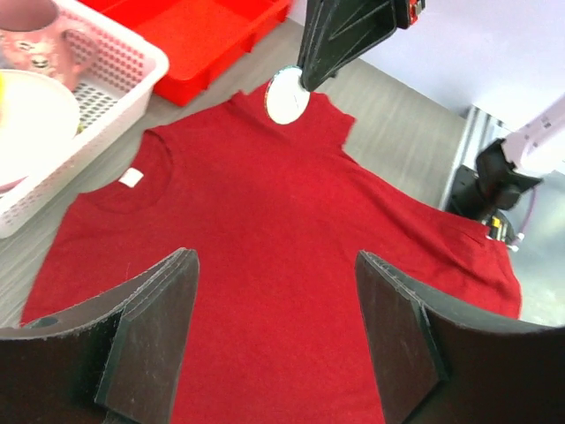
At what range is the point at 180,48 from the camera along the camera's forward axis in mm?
656

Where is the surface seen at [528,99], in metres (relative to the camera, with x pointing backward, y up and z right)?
(-0.736, 0.246, 0.526)

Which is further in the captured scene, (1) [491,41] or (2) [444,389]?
(1) [491,41]

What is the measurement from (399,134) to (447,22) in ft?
0.829

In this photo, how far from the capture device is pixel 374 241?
1.787ft

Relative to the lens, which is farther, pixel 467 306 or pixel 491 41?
pixel 491 41

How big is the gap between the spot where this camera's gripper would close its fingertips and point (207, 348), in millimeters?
313

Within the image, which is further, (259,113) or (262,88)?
(262,88)

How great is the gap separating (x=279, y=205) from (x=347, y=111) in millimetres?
271

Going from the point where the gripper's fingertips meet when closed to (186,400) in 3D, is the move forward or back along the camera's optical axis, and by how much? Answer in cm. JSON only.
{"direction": "forward", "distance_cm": 23.2}

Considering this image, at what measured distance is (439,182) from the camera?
2.124ft

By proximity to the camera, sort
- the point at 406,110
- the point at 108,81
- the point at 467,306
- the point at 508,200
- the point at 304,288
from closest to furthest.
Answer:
the point at 467,306 → the point at 304,288 → the point at 508,200 → the point at 108,81 → the point at 406,110

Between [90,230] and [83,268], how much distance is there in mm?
51

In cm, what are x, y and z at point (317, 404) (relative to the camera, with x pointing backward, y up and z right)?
(-41.2, -22.7, 4.1)

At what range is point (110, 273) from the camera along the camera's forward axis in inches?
16.90

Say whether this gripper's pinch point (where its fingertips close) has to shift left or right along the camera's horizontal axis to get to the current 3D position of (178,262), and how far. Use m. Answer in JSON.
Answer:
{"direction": "left", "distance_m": 0.034}

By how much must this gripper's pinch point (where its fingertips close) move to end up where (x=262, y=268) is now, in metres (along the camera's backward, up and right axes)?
(-0.331, -0.057, -0.025)

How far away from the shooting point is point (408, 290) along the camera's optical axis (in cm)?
9.6

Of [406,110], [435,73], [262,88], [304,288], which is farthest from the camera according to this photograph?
[435,73]

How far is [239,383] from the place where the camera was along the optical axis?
0.403 metres

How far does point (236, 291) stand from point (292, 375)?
0.126m

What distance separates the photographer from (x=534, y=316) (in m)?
0.550

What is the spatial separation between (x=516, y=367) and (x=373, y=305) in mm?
69

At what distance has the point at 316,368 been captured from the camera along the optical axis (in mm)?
431

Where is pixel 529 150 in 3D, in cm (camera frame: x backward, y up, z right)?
(-46.3, 8.5, 33.2)

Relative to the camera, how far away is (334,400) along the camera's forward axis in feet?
1.371

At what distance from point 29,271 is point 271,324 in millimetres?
299
